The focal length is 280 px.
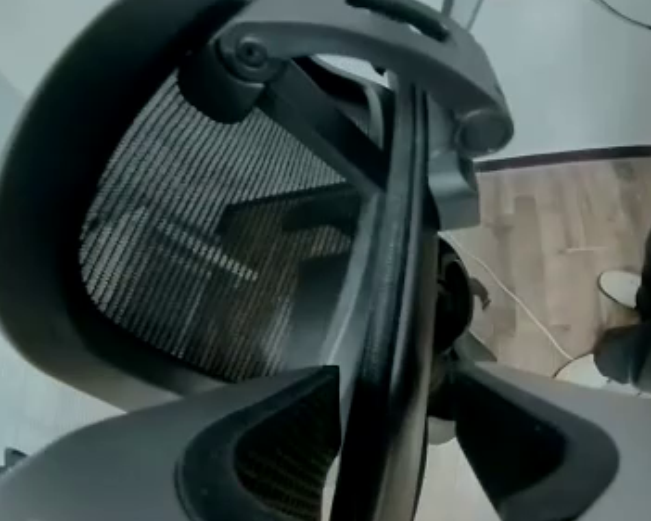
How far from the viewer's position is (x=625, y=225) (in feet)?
2.285

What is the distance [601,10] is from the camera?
42.3cm

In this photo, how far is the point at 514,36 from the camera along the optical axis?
67.1 centimetres

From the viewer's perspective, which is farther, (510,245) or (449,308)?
(510,245)

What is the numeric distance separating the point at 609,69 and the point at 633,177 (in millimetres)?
498

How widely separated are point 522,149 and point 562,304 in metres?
0.752

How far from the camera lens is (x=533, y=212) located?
96.4 cm

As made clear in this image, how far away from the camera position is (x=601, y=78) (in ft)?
1.971

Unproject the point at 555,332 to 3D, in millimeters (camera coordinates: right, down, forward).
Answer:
(797, 280, 767)

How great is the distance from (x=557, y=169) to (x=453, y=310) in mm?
1301

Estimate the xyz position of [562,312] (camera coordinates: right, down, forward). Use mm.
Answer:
(838, 209, 771)

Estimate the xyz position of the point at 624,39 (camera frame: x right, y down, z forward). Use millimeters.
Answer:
(994, -794, 445)

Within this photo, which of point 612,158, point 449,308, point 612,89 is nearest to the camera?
point 449,308

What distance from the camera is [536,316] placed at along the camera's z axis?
0.827 m

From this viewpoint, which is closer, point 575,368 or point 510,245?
point 575,368

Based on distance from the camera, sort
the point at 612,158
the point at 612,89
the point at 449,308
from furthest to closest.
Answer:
the point at 612,158, the point at 612,89, the point at 449,308

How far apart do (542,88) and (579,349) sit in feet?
3.397

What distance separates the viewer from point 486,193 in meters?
1.127

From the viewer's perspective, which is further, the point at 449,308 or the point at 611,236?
the point at 611,236

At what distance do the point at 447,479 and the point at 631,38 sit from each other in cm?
177.4

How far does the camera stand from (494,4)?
2.024 feet

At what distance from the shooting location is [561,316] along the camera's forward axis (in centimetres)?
77.1

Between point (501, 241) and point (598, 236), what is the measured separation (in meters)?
0.407
